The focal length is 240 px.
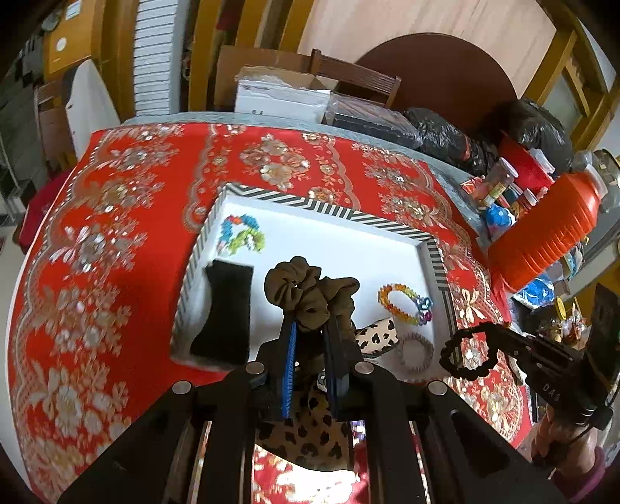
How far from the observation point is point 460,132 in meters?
0.796

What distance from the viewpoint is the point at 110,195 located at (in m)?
0.279

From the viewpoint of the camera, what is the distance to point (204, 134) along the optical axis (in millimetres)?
417

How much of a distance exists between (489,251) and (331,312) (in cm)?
48.7

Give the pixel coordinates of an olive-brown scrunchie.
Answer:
(309,288)

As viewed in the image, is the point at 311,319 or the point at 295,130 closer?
the point at 311,319

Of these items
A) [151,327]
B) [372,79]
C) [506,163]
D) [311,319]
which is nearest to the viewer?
[311,319]

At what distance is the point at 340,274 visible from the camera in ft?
1.011

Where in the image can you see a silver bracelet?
(416, 351)

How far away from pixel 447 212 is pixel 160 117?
72.5 cm

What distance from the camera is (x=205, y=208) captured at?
31.5 cm

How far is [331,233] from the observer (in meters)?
0.344

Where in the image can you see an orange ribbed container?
(544, 240)

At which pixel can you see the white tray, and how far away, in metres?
(435, 252), 0.348 metres

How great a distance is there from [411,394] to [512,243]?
18.73 inches

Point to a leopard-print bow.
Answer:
(307,439)

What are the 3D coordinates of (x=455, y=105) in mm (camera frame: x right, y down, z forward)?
(799, -816, 956)

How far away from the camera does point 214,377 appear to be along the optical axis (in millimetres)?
199

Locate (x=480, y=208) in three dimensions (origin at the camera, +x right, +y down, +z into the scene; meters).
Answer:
(0.500, -0.132, 0.569)

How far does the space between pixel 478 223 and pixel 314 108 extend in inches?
22.27

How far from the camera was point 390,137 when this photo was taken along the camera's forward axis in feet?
2.183

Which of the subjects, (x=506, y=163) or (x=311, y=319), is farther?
(x=506, y=163)
